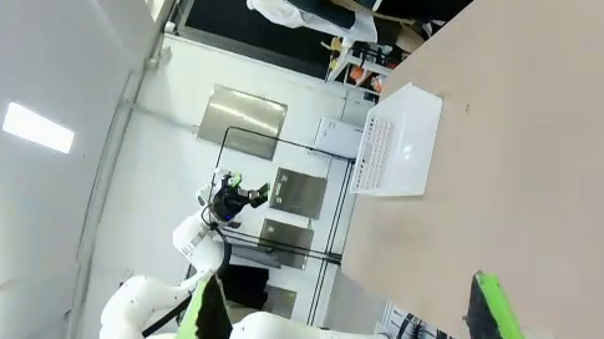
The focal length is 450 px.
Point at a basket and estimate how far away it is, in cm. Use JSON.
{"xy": [380, 152], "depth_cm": 99.6}
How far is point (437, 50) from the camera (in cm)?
94.4
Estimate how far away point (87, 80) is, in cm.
283.9
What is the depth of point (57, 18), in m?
2.130
